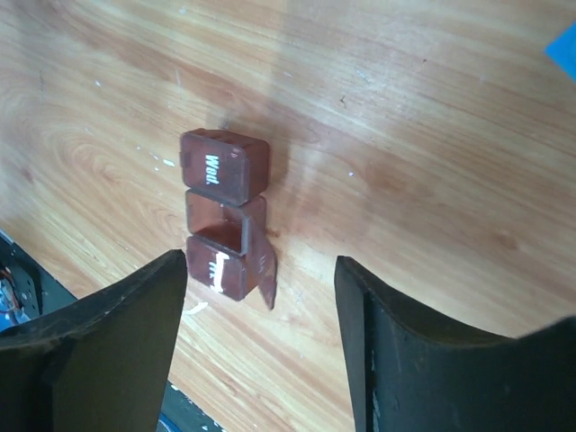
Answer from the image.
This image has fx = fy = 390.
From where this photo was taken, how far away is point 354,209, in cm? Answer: 17.2
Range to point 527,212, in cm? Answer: 13.6
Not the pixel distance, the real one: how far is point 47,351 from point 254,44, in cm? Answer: 14.5
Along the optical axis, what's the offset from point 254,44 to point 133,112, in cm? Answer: 6.0
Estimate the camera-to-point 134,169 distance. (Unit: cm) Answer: 24.8
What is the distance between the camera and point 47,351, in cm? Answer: 6.1
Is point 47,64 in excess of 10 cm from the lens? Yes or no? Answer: yes
